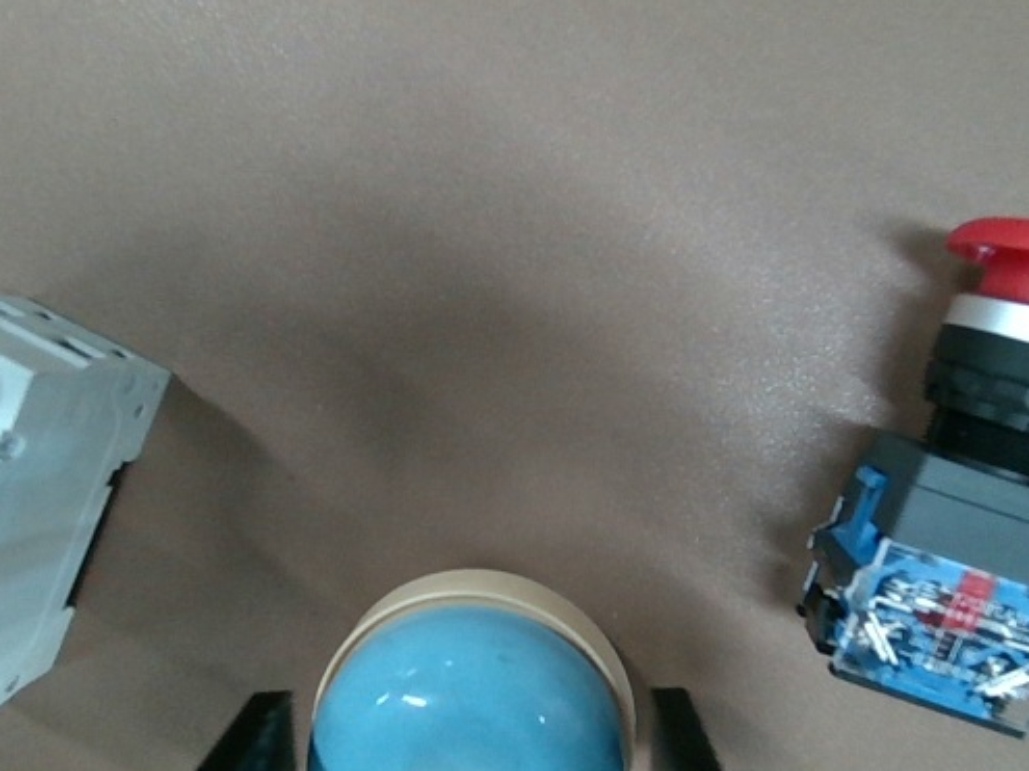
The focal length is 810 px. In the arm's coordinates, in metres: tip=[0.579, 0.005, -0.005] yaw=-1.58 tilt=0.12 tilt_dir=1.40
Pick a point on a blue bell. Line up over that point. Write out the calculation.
Blue bell: at (468, 767)
Going straight down, the gripper lands at: (469, 720)
Error right in the image ≈ 0.006 m
Error up in the image ≈ 0.009 m, ignoring height (the point only appears below the landing spot because of the viewpoint)
Image right, in the arm's axes = (cos(yaw), sin(yaw)) = (cos(-1.58), sin(-1.58)) = (-0.009, -1.000)
Image up, in the arm's axes = (-sin(yaw), cos(yaw)) = (1.000, -0.009)
Move = error right × image right + error up × image up = 0.006 × (-0.009, -1.000) + 0.009 × (1.000, -0.009) = (0.009, -0.006) m
Target = tip + move = (0.579, 0.005) + (0.009, -0.006) = (0.588, -0.001) m
Distance to move = √(0.009² + (-0.006)²) = 0.011 m
Lined up before the move (within 0.02 m)? 0.011 < 0.02, so yes
